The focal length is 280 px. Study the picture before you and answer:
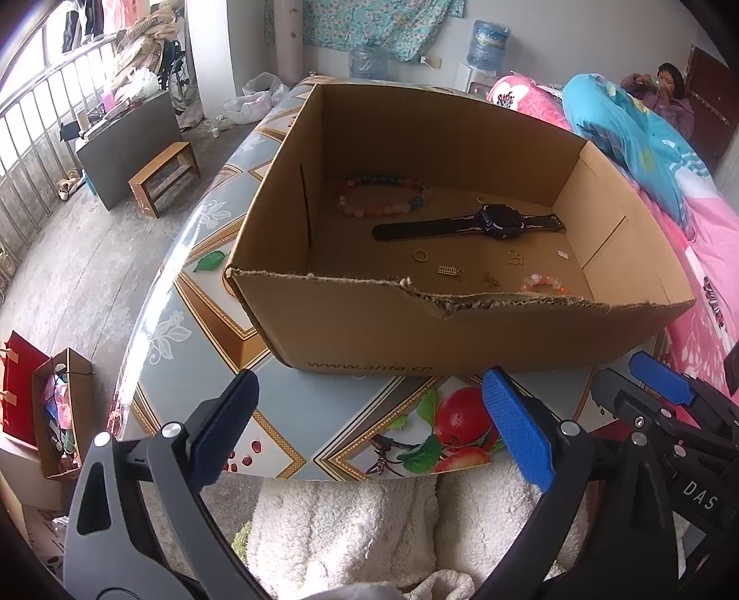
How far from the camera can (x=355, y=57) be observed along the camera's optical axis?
1437mm

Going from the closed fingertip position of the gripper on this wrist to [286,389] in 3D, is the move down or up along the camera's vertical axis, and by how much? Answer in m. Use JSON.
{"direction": "down", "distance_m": 0.030}

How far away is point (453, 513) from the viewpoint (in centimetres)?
19.5

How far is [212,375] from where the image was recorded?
0.175 metres

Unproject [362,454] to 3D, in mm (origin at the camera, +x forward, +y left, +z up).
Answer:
(160, 6, -103)

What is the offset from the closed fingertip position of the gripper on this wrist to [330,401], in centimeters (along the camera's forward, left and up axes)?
(4.6, 2.7, -3.7)

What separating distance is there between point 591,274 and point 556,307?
223mm

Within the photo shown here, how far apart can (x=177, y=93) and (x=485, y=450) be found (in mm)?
2469

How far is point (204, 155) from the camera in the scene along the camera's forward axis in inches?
45.56

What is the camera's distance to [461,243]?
258mm

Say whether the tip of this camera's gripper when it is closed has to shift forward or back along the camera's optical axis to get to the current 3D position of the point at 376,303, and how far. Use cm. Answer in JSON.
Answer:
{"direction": "back", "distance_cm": 3.2}

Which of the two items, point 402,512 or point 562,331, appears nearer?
point 562,331

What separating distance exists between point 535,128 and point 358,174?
0.670 feet

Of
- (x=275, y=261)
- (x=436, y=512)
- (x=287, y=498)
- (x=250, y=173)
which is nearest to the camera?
(x=275, y=261)

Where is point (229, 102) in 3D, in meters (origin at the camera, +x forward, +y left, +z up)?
(1.267, 0.856, 1.156)

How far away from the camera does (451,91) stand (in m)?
0.574

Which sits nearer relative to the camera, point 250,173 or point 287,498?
point 287,498

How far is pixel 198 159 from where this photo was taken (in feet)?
3.751

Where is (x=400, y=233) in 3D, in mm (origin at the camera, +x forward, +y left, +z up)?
(255, -27, 56)

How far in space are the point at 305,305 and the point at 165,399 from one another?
0.519ft

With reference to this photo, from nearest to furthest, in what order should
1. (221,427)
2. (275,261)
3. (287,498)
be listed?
1. (221,427)
2. (275,261)
3. (287,498)

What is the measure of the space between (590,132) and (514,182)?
35.9 cm

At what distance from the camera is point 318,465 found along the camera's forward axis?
15.4 cm

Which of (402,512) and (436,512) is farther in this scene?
(436,512)

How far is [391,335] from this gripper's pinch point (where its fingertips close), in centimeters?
2.0

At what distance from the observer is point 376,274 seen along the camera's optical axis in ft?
0.763

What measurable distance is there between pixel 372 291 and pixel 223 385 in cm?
14.7
